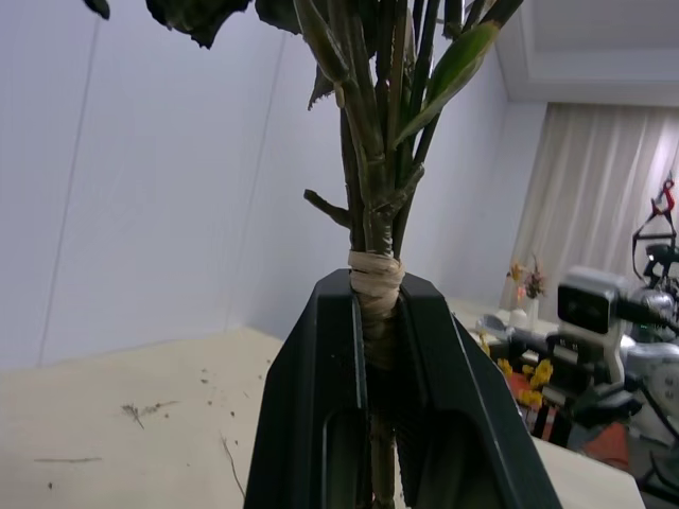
Prompt: which is nearer, the spot at pixel [573, 396] or the spot at pixel [64, 253]
Response: spot at pixel [573, 396]

Prompt: Who's farther from the camera here, the spot at pixel [373, 40] or the spot at pixel [261, 336]?
Response: spot at pixel [261, 336]

Prompt: Which is closer to where the photo was taken from, the spot at pixel [402, 176] or the spot at pixel [91, 192]?
Response: spot at pixel [402, 176]

